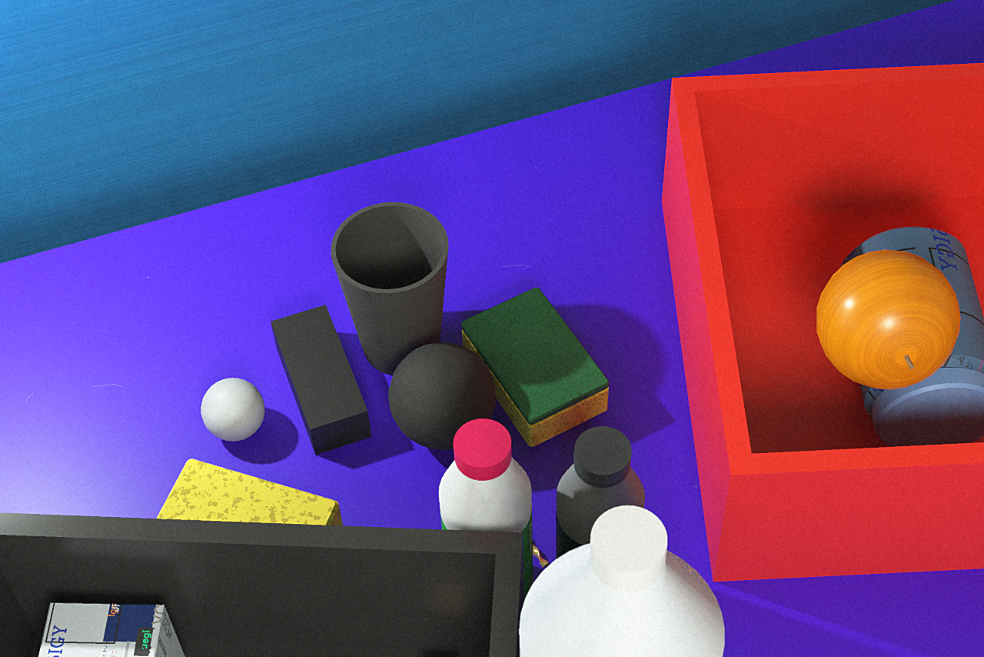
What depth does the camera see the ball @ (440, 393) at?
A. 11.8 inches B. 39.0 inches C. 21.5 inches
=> B. 39.0 inches
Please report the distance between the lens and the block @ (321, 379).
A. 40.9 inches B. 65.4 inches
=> A. 40.9 inches
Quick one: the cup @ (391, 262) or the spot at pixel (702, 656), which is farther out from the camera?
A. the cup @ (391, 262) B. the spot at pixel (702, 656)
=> A. the cup @ (391, 262)
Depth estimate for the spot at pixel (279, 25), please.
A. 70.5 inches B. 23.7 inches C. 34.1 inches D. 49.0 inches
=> D. 49.0 inches
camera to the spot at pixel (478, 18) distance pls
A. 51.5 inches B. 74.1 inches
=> A. 51.5 inches
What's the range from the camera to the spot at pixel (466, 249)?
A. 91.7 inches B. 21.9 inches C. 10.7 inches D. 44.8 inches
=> D. 44.8 inches
